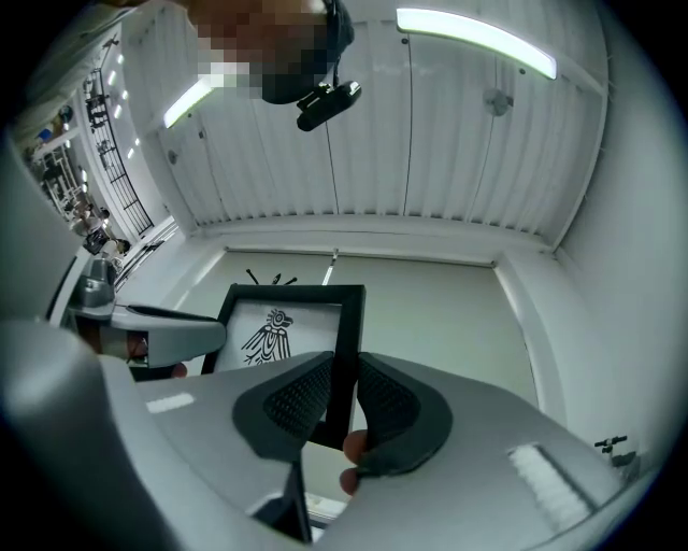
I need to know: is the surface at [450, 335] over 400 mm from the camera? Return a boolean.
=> True
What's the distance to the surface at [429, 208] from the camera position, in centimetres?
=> Approximately 149.7 cm.
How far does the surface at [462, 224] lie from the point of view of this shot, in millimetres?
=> Approximately 1458 mm.
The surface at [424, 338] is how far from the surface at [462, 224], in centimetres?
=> Approximately 125.9 cm.
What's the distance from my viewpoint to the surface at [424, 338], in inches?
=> Approximately 39.9 in.
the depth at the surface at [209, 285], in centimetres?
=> Approximately 159.9 cm.
